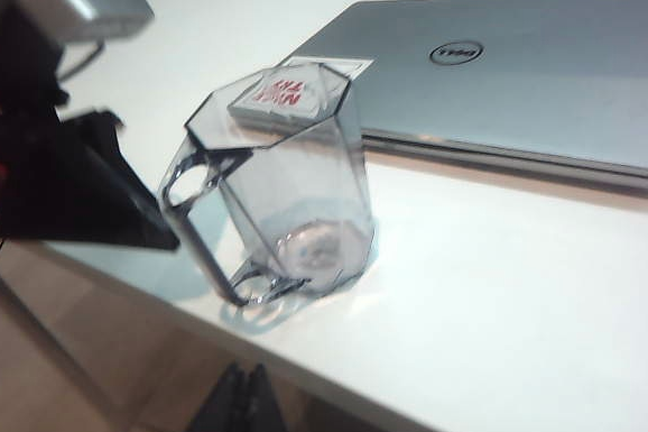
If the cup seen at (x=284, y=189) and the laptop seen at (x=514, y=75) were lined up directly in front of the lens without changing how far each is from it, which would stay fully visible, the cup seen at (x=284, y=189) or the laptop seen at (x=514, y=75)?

The cup.

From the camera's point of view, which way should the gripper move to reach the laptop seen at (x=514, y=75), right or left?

Right.

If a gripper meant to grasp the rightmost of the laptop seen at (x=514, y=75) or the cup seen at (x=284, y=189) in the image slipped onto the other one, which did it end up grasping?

The cup.

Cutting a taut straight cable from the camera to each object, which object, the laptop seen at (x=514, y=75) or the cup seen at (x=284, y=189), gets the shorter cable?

The cup.

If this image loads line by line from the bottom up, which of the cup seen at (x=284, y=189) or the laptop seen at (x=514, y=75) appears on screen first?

The cup.

